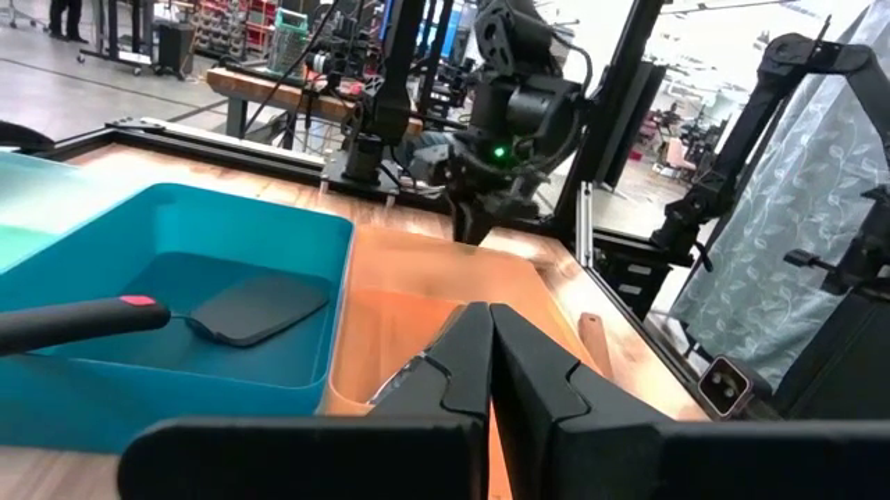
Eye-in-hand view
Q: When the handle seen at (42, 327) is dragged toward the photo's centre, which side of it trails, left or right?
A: Left.
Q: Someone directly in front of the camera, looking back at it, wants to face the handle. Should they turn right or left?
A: Right.
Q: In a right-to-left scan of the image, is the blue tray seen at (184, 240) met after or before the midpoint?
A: After.
